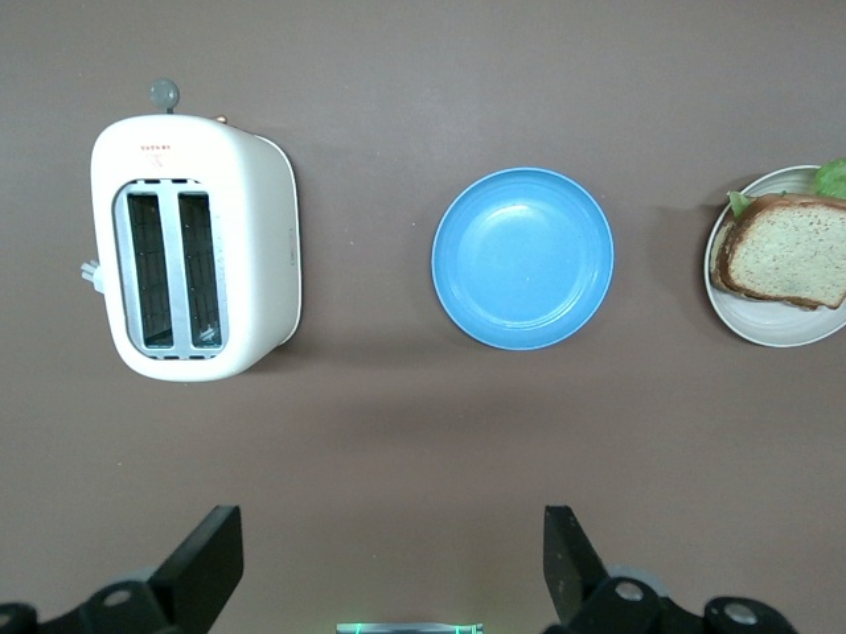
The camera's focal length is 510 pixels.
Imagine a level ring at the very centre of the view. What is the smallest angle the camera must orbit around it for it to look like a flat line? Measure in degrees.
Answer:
79
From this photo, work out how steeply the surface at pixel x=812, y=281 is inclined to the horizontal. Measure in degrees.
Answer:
20
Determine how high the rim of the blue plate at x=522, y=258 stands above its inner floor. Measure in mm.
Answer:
17
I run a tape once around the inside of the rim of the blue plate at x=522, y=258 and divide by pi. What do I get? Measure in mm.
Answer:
188
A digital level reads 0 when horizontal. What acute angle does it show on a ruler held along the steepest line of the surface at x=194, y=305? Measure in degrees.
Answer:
83
